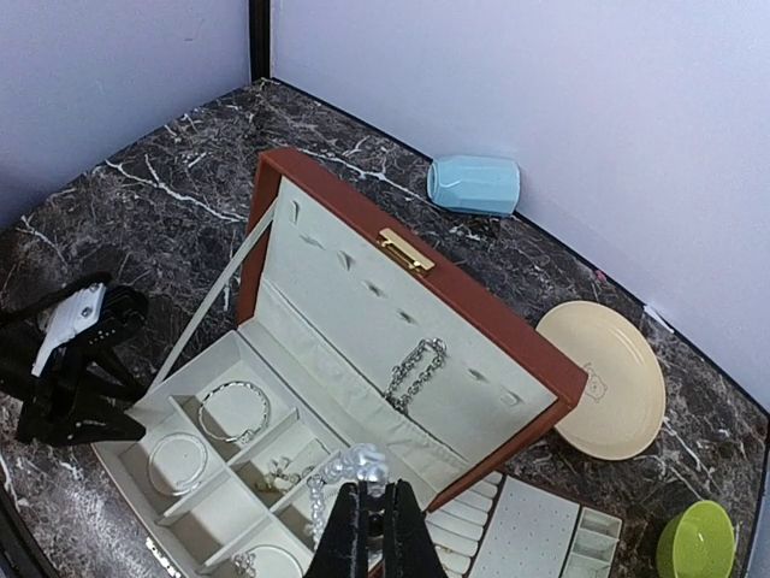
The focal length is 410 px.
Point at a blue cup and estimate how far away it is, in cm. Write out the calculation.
Pixel: (479, 186)
Edges: (471, 212), (475, 156)
Size in pixels = √((475 - 471)² + (212 - 156)²) = 56 px
Actual size ≈ 7.3 cm
Distance from the camera = focal length · actual size / size in pixels = 410 · 7.3 / 56 = 53.4 cm
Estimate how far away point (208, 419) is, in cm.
35.7
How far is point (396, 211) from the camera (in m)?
0.545
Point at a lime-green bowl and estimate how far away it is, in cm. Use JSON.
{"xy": [688, 550], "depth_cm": 30.5}
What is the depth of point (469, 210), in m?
0.540
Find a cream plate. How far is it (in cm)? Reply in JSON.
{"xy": [616, 420], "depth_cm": 40.4}
